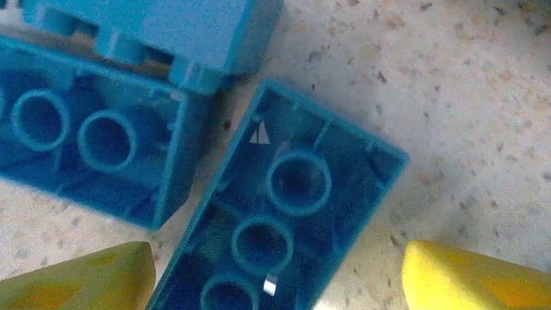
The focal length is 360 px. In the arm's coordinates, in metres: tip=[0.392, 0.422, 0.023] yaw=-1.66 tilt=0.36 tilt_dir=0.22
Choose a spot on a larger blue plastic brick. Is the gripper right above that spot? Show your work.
Larger blue plastic brick: at (88, 132)
Spot straight below the gripper: (277, 259)
Offset right in the picture: about -0.038 m
Offset up in the picture: about 0.036 m
Picture right, in the arm's axes = (cos(yaw), sin(yaw)) = (cos(-1.66), sin(-1.66)) = (-0.089, -0.996)
Picture up, in the arm's axes = (-sin(yaw), cos(yaw)) = (0.996, -0.089)
Move = offset right * picture right + offset up * picture up = -0.038 * (-0.089, -0.996) + 0.036 * (0.996, -0.089) = (0.039, 0.035) m
New position = tip + move = (0.392, 0.422) + (0.039, 0.035) = (0.431, 0.457) m
Length of the move = sqrt(0.039^2 + 0.035^2) = 0.052 m
Lined up (within 0.02 m)? 0.052 >= 0.02, so no
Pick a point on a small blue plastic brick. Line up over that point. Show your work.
Small blue plastic brick: at (275, 241)
Spot straight below the gripper: (277, 259)
Offset right in the picture: about 0.001 m
Offset up in the picture: about 0.009 m
Picture right, in the arm's axes = (cos(yaw), sin(yaw)) = (cos(-1.66), sin(-1.66)) = (-0.089, -0.996)
Picture up, in the arm's axes = (-sin(yaw), cos(yaw)) = (0.996, -0.089)
Move = offset right * picture right + offset up * picture up = 0.001 * (-0.089, -0.996) + 0.009 * (0.996, -0.089) = (0.009, -0.002) m
New position = tip + move = (0.392, 0.422) + (0.009, -0.002) = (0.401, 0.420) m
Length of the move = sqrt(0.009^2 + (-0.002)^2) = 0.009 m
Already lined up (within 0.02 m)? 0.009 < 0.02, so yes
